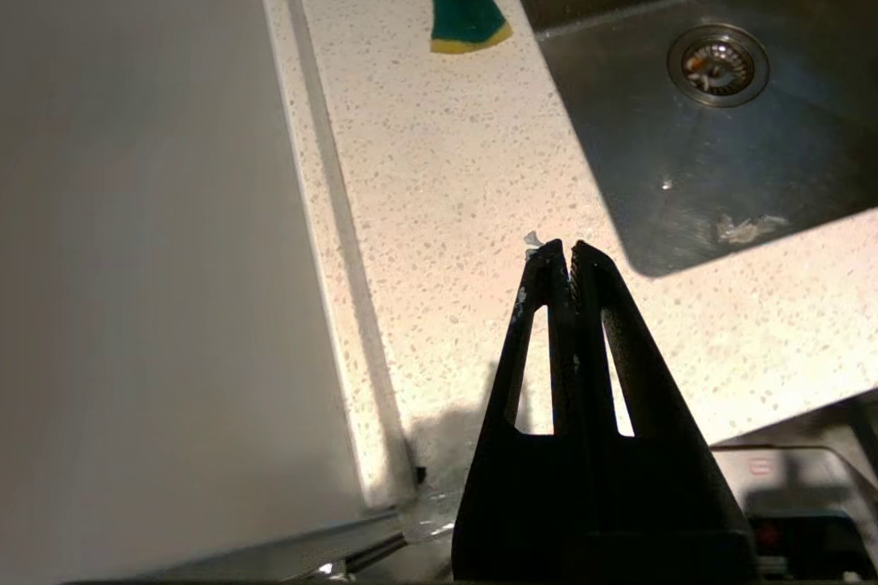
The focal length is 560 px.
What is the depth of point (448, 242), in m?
0.327
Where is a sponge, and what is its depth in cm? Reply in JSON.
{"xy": [471, 26], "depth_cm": 37.9}
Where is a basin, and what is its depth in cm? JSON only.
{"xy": [783, 99], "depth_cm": 62.6}
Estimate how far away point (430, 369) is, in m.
0.295
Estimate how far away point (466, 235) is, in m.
0.330
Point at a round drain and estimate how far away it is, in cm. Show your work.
Pixel: (719, 67)
Opposite edges: (667, 65), (768, 65)
Apparent span = 768 − 667 = 101 px
Real span ≈ 11.5 cm
Distance from the camera = focal length × real span / apparent span = 560 × 11.5 / 101 = 63.8 cm
